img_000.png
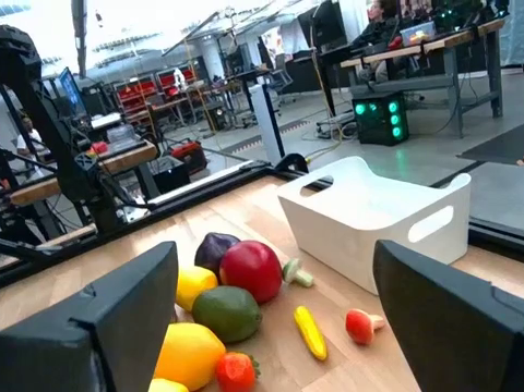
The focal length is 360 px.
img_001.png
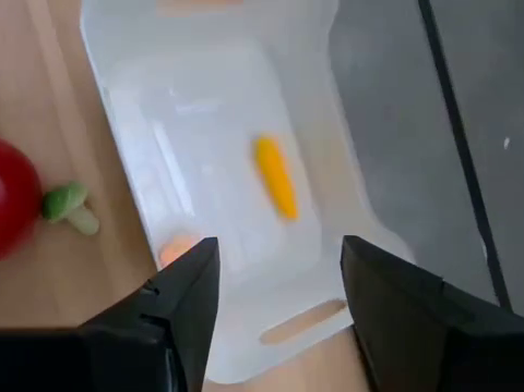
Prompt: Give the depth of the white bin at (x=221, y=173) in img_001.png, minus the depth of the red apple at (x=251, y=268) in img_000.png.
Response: -12.1 cm.

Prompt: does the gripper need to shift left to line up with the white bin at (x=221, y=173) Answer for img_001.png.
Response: Yes.

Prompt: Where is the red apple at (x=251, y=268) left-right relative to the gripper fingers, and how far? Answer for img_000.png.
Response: Left by 0.2 cm.

